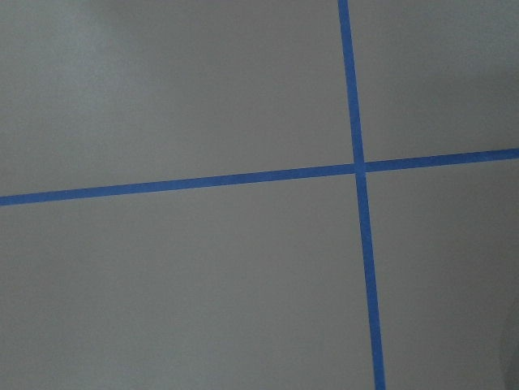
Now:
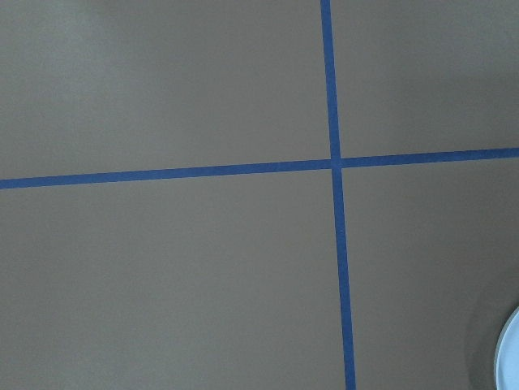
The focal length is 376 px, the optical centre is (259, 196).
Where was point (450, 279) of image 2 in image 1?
[484, 286]
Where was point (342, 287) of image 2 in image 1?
[371, 296]
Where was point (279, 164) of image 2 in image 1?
[300, 170]
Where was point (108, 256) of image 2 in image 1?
[127, 270]
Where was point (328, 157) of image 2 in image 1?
[351, 161]
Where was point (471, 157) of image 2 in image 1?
[501, 156]
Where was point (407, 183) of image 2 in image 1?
[435, 186]
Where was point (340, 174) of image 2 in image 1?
[364, 178]
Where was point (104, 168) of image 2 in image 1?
[120, 180]
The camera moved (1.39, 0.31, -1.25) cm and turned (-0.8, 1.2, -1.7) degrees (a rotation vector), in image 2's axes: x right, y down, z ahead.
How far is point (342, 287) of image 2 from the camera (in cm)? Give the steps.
In image 1: (371, 296)
Lens distortion: small
With the camera's turn undone = (371, 296) rotated by (0.8, -1.2, 1.7) degrees = (359, 293)
Parallax in x = 359 − 342 = 17 px
Pixels from centre = 359 − 259 = 100 px
Depth = (focal length × move right − pixels from centre × move ahead) / parallax = (376 × 1.39 − 100 × (-1.25)) / 17 = (522.64 − (-125)) / 17 = 647.64 / 17 = 38.1 cm
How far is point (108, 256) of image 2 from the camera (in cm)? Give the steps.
In image 1: (127, 270)
Lens distortion: small
With the camera's turn undone = (127, 270) rotated by (0.8, -1.2, 1.7) degrees = (116, 261)
Parallax in x = 116 − 108 = 8 px, too small to triangulate
Estimated depth ≈ 40.0 cm
